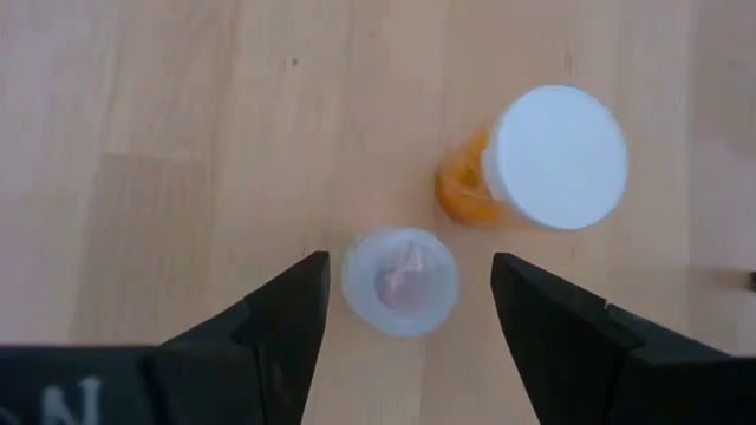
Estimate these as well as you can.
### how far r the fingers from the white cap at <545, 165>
Close to 52 mm.

